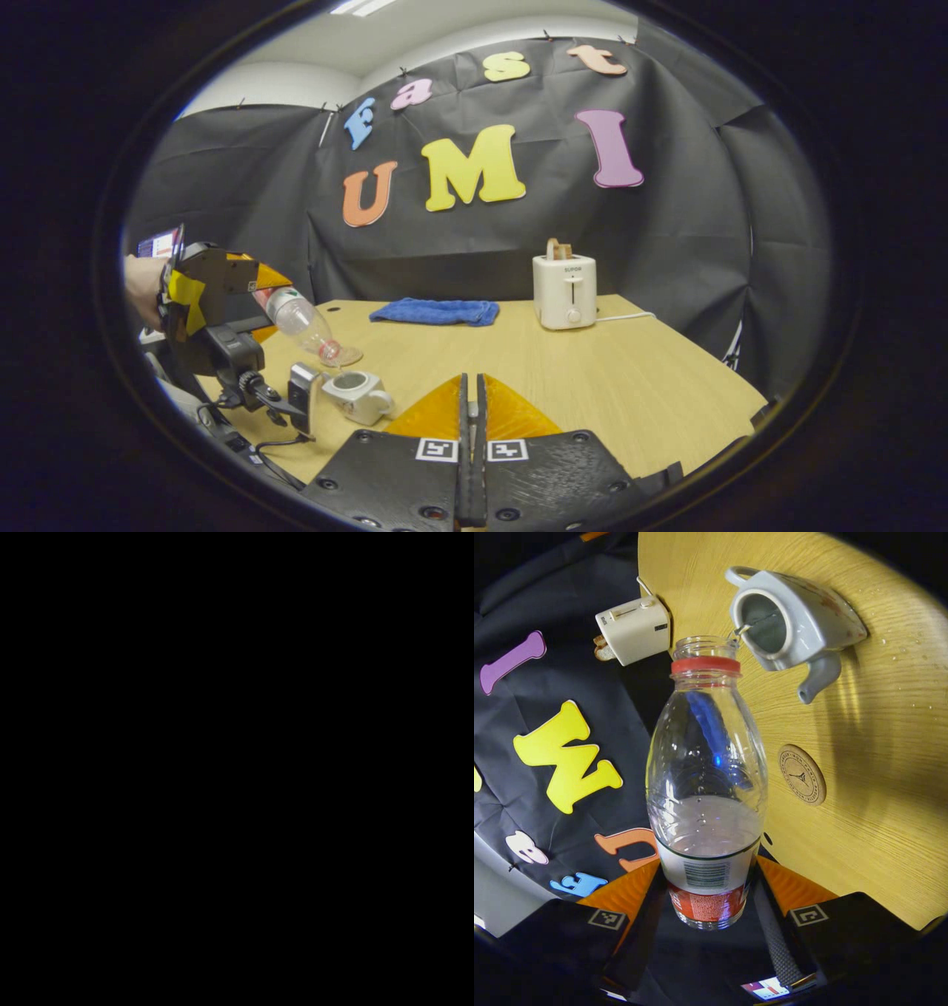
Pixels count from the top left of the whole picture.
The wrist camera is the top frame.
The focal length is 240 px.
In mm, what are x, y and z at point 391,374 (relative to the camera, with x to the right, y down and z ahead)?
(-141, 189, 336)

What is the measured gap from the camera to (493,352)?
40.7 cm

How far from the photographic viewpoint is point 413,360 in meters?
0.393

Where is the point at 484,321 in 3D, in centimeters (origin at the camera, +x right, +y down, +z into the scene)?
(1.8, 13.5, 56.7)

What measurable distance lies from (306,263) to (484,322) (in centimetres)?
106.8

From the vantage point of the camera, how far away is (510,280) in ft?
2.419

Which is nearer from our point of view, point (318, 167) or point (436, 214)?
point (436, 214)

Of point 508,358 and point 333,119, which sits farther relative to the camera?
point 333,119

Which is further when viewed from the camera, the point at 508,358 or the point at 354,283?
the point at 354,283

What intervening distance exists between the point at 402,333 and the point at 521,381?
1.098 ft

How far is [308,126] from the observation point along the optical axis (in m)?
0.940

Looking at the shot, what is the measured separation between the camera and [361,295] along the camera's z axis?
3.149ft

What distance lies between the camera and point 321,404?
0.226 meters

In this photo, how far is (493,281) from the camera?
0.756 m

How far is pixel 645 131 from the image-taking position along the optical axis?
45.0 cm

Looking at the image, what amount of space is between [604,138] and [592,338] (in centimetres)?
61.8

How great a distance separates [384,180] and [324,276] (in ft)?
2.075
